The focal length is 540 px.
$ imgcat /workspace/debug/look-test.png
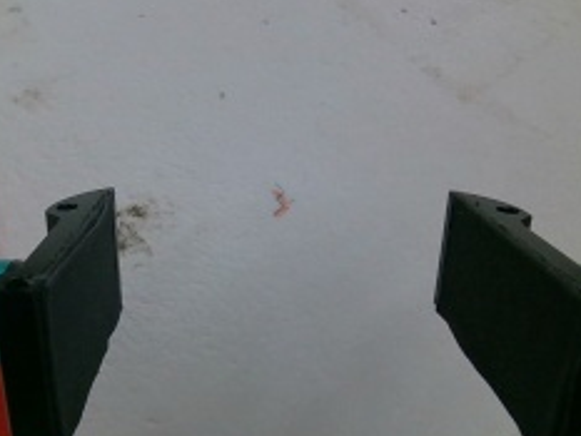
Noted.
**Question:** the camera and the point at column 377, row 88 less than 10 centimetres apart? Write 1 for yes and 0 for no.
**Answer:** 0

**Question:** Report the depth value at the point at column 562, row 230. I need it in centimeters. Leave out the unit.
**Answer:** 19.6

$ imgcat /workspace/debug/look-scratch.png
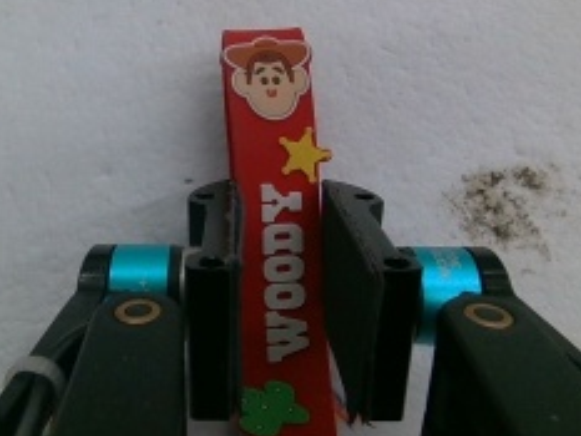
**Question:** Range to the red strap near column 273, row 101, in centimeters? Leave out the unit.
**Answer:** 9.0

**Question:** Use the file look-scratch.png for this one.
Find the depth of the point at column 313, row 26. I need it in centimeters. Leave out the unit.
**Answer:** 12.6

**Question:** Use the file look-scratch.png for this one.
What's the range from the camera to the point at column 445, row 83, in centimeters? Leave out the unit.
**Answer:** 12.7

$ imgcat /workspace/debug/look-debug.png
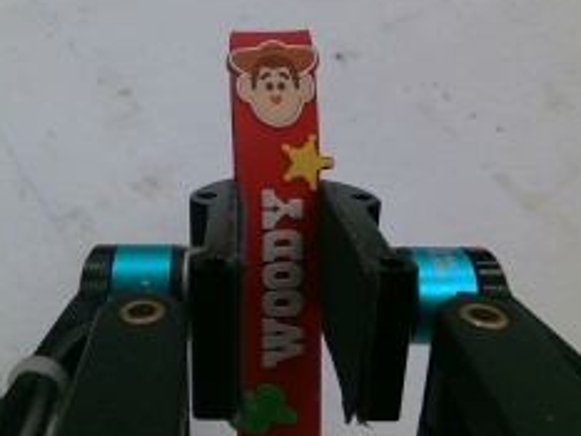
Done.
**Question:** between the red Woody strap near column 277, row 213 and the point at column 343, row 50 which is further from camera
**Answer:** point at column 343, row 50

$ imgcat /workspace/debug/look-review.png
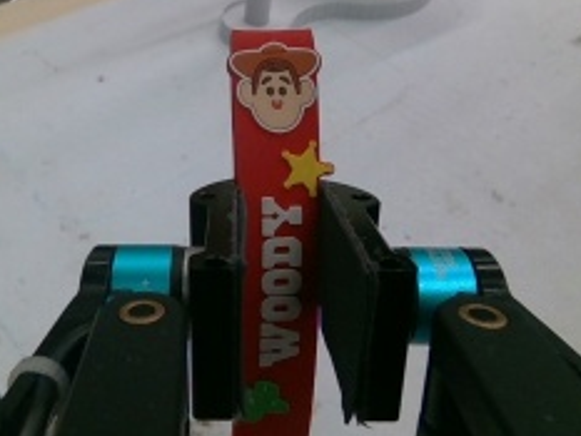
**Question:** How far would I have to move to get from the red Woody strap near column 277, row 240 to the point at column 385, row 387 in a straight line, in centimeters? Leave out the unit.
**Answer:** 3.1

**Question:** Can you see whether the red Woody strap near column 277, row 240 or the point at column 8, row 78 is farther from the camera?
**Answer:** point at column 8, row 78

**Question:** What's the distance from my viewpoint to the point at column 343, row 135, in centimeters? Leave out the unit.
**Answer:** 37.4

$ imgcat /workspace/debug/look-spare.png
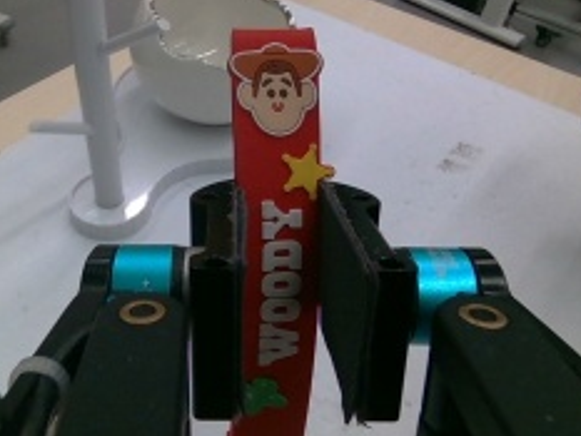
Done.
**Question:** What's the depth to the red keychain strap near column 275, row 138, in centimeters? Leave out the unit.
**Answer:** 9.3

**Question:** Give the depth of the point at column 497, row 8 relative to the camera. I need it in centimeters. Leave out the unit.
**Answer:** 194.2

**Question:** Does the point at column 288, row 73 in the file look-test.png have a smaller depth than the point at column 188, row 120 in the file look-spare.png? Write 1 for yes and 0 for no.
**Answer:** 1

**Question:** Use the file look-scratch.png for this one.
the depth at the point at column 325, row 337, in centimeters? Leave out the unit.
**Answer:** 9.0

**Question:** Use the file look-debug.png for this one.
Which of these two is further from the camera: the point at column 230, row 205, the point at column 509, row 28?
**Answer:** point at column 509, row 28

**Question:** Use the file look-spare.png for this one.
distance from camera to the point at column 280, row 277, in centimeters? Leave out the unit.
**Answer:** 9.9

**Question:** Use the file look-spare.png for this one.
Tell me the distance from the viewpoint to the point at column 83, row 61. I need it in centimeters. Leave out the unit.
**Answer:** 28.6

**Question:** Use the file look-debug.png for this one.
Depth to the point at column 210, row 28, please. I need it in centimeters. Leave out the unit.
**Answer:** 28.5

